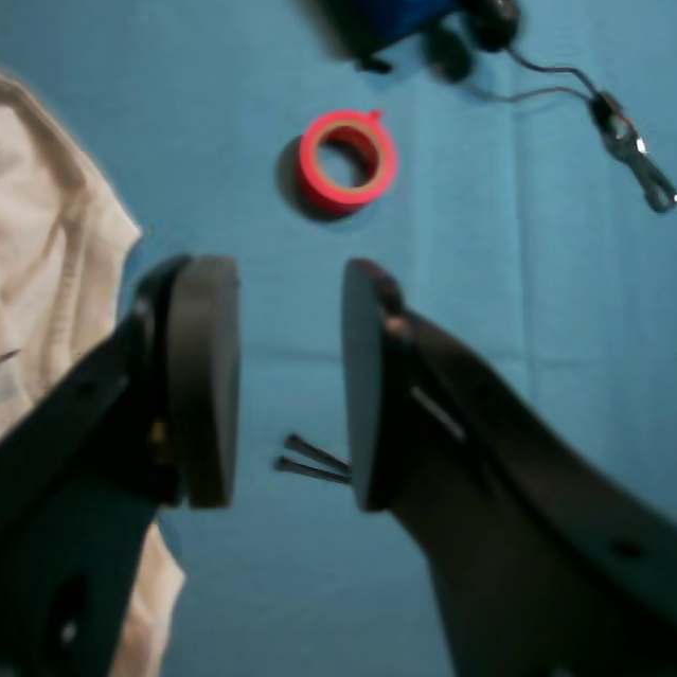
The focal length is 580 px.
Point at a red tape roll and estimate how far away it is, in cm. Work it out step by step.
Pixel: (352, 126)
Endpoints: (348, 110), (348, 213)
Span in pixels = 213 - 110 = 103 px
True span ≈ 4.5 cm
Distance from the camera = focal length * true span / span in pixels = 580 * 4.5 / 103 = 25.3 cm
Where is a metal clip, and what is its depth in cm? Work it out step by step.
Pixel: (625, 142)
Endpoints: (593, 97), (670, 210)
Span in pixels = sqrt((670 - 593)^2 + (210 - 97)^2) = 137 px
True span ≈ 7.4 cm
Distance from the camera = focal length * true span / span in pixels = 580 * 7.4 / 137 = 31.3 cm
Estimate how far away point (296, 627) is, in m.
0.240
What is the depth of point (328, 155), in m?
0.265
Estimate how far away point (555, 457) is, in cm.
6.7
